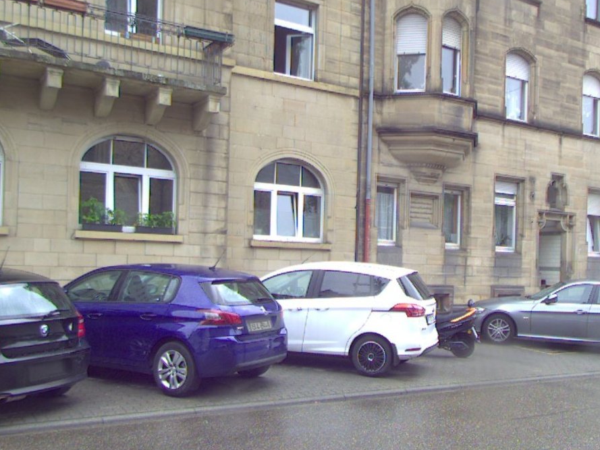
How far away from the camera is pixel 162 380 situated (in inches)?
304

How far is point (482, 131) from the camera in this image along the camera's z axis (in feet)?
62.4

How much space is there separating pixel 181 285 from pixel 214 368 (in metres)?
1.05

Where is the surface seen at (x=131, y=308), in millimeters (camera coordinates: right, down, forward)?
(-2028, 976, 8030)

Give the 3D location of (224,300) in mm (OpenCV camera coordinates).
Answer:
(-886, 855, 7783)

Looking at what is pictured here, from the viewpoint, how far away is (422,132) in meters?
16.8

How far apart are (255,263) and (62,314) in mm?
8428

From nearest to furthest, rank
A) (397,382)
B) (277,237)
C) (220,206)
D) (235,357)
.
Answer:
(235,357)
(397,382)
(220,206)
(277,237)

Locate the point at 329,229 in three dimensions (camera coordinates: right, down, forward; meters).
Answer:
(0.72, 0.10, 16.31)

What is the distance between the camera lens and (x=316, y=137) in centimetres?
1619

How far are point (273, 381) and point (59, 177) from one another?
6.56 meters

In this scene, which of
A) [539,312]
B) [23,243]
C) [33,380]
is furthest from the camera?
[539,312]

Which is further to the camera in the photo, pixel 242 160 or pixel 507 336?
pixel 242 160

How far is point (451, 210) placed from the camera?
19.1 metres

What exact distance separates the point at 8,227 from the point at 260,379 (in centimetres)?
638

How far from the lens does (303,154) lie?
16051mm

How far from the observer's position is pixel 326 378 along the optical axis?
947 cm

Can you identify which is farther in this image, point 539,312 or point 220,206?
point 220,206

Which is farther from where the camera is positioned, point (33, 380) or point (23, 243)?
point (23, 243)

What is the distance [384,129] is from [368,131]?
16.4 inches

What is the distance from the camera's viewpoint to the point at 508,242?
19.9 metres

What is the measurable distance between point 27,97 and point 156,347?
6.73 metres

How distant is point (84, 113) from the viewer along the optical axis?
13009 mm
